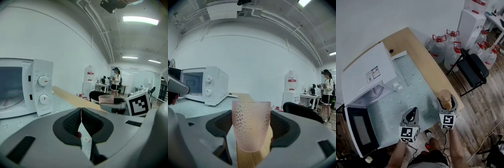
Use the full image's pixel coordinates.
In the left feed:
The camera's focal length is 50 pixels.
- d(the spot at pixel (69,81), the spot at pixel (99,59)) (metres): 2.23
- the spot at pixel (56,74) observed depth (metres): 0.80
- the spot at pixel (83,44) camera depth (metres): 1.24
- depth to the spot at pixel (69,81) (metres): 1.06
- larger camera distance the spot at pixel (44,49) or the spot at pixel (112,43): spot at pixel (112,43)
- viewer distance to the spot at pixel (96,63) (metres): 2.17
